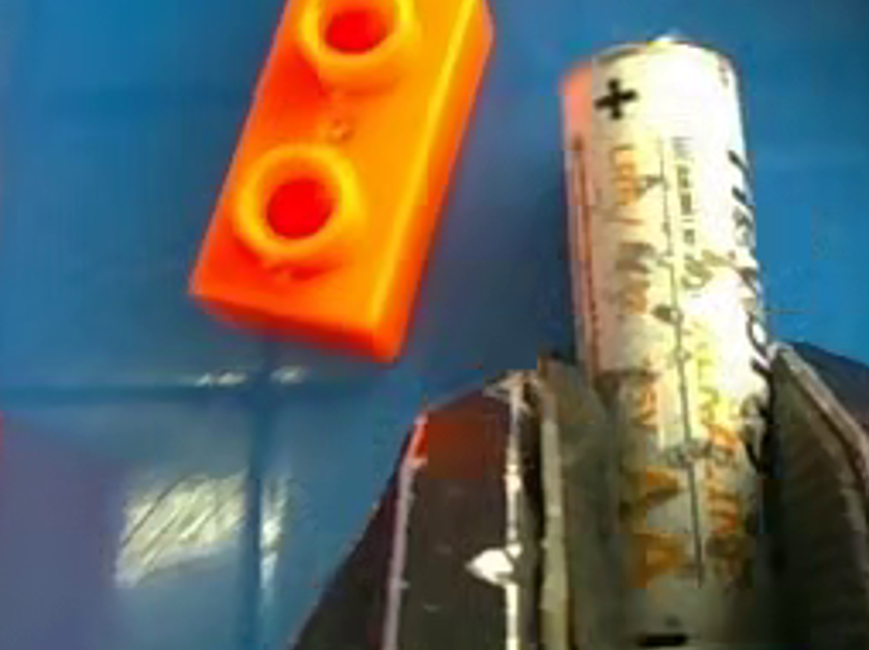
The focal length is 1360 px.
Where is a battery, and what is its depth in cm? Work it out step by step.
Location: (665, 295)
Opposite edges: (589, 374), (766, 354)
Span in pixels = √((766 − 589)² + (374 − 354)²) = 178 px
Physical span ≈ 1.2 cm
Depth = focal length × physical span ÷ span in pixels = 1360 × 1.2 ÷ 178 = 9.2 cm
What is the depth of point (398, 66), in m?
0.107
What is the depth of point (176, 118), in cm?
11.9
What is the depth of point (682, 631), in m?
0.084
